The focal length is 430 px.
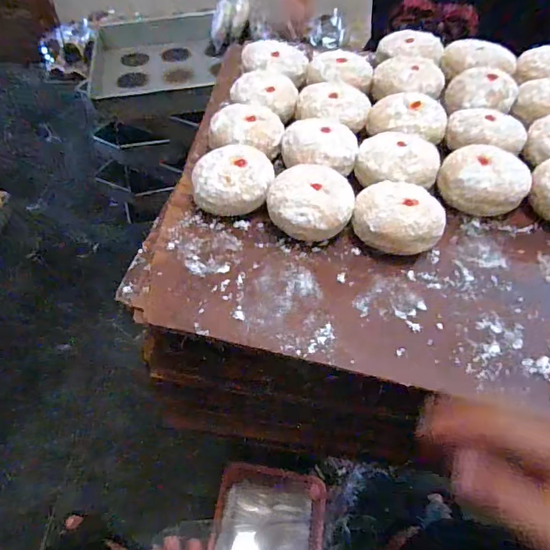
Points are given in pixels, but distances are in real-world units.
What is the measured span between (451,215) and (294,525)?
0.62 meters

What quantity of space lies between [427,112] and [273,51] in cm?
22.7

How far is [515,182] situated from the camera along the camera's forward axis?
0.51 metres

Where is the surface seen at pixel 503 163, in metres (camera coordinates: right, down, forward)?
(0.236, -0.110, 0.524)

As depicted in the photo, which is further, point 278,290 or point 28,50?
point 28,50

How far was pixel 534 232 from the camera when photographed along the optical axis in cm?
51.1

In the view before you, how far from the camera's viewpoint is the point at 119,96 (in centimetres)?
121.9

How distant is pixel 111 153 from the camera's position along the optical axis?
1270 mm

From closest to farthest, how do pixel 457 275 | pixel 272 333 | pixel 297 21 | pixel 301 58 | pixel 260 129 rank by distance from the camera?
pixel 272 333 → pixel 457 275 → pixel 260 129 → pixel 301 58 → pixel 297 21

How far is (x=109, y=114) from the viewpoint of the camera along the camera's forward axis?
1232mm

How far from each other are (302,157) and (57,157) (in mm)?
1703

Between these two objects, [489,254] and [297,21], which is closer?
[489,254]

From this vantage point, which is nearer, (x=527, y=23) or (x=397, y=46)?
(x=397, y=46)

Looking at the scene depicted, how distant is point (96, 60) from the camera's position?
3.933ft

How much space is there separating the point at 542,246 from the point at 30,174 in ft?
6.55

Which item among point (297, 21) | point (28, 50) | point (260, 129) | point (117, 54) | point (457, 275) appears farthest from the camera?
point (28, 50)

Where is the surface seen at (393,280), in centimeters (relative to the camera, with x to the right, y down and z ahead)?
(11.2, 1.1, 45.1)

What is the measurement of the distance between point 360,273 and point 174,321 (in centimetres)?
19.1

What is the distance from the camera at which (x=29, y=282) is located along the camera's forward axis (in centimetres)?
143.2

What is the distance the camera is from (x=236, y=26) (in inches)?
50.02

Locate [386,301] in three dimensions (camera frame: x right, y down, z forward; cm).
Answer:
(10.2, 3.0, 43.2)

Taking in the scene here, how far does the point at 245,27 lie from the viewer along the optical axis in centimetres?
127.4

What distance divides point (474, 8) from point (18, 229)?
1.41 metres
